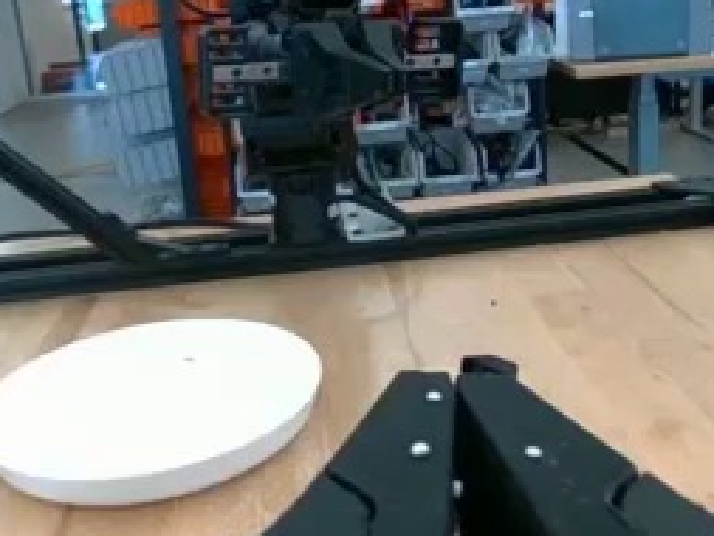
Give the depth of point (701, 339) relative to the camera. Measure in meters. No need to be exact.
~0.56 m

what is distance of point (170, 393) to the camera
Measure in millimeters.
~532 mm

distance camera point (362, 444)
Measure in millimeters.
~81 mm

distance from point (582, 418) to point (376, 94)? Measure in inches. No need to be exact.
~9 in

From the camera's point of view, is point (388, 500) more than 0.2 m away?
no

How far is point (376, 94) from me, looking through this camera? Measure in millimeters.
~538 mm

